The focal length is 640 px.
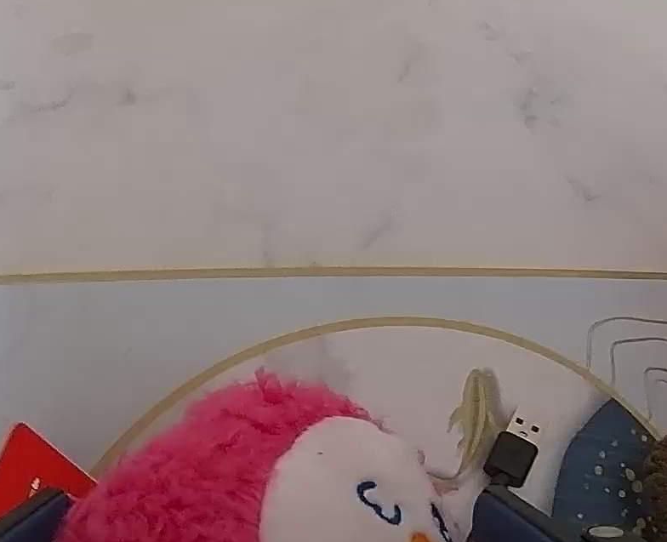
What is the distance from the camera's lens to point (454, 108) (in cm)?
28.9

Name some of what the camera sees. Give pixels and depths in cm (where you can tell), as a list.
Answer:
- marble worktop (197, 98): 26.3 cm
- black USB plug (515, 451): 19.4 cm
- pink plush toy (247, 532)

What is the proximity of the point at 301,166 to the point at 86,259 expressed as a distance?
0.090m

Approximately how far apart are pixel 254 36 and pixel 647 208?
0.203m

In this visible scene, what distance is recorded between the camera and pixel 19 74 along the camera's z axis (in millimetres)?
257

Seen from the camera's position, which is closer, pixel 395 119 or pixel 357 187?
pixel 357 187

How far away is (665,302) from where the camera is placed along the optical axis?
252 mm

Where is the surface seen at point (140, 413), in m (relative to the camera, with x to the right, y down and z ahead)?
(-0.058, 0.043, 0.185)

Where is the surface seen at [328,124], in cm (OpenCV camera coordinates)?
(-0.1, -6.2, 26.6)

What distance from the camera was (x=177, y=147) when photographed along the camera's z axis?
24.5cm

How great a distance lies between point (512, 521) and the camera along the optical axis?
118 mm

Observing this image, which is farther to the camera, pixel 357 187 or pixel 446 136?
pixel 446 136

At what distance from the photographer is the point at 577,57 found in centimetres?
33.9

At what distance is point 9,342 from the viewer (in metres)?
0.189

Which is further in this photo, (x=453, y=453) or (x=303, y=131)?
(x=303, y=131)

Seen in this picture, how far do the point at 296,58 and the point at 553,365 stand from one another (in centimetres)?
17.6

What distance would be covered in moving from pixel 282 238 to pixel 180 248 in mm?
36

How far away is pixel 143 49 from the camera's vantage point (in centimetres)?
27.6
